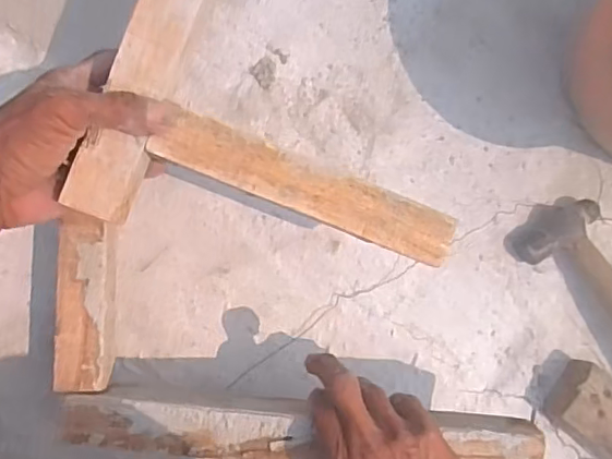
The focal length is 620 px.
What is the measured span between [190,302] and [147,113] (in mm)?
210

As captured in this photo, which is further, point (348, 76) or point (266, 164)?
point (348, 76)

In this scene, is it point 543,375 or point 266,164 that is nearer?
point 266,164

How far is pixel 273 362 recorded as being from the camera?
51.9cm

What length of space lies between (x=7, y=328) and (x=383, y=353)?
31.8cm

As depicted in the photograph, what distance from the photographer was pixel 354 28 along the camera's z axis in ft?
1.837

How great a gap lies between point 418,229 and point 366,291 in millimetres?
147

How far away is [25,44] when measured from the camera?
530mm

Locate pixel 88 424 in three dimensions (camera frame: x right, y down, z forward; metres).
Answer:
(-0.152, 0.137, 0.433)

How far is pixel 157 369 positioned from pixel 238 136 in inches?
9.04

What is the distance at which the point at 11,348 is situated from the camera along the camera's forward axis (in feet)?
1.691

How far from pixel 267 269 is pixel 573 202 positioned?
10.91 inches

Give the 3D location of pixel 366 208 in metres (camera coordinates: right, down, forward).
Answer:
(0.038, -0.013, 0.393)

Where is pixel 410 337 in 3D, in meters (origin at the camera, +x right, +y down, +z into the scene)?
(0.090, 0.093, 0.540)

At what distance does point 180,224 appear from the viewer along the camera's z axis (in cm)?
52.4

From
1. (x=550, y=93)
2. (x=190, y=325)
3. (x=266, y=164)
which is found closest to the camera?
(x=266, y=164)

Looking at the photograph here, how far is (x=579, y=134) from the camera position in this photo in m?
0.575

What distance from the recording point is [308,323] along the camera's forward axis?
20.81 inches

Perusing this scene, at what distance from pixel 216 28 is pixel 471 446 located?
1.279ft

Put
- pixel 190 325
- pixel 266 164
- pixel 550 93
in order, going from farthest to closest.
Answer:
pixel 550 93, pixel 190 325, pixel 266 164

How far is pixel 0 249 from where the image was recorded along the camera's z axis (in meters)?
0.504

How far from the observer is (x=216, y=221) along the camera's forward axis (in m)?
0.527

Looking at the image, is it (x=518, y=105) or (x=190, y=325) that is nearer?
(x=190, y=325)
